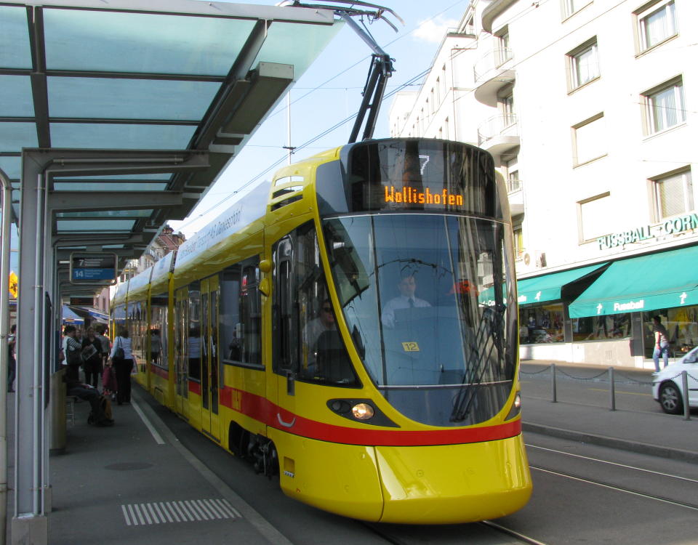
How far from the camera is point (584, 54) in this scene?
89.0 ft

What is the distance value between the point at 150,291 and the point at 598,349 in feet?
59.7

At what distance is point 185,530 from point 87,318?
34797 mm

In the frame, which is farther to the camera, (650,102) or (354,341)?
(650,102)

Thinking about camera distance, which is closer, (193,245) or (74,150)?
(74,150)

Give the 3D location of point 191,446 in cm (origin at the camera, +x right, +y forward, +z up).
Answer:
(-228, 1025, -252)

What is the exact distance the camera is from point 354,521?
19.4 feet

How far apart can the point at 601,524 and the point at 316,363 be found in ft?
9.06

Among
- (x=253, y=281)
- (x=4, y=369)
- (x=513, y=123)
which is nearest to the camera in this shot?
(x=4, y=369)

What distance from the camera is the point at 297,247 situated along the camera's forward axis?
6.07 metres

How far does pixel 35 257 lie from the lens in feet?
17.7

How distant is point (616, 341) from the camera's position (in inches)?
1024

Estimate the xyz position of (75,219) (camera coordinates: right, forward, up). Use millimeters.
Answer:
(-4166, 10812, 804)

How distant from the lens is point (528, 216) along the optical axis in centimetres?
3061

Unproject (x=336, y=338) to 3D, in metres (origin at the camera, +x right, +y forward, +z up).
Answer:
(-0.10, 5.53, -0.52)

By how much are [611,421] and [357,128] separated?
676cm

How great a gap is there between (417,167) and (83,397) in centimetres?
798

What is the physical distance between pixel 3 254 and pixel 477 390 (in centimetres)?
366

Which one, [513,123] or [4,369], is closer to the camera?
[4,369]

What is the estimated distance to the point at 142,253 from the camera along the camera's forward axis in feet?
51.9

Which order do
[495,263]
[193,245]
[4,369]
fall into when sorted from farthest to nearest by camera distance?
[193,245]
[495,263]
[4,369]

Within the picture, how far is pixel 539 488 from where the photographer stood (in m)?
7.23

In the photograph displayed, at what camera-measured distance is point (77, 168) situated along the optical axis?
5.93 m
